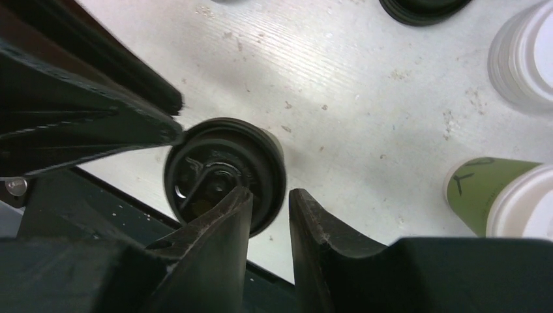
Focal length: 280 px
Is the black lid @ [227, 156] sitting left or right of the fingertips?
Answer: Left.
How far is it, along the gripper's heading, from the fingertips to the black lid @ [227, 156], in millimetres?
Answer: 34 mm in the pointing direction.
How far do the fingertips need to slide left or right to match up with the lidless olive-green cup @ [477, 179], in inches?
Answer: Something like 6.6 in to the right.
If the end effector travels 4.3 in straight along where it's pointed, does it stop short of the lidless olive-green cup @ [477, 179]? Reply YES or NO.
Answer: NO
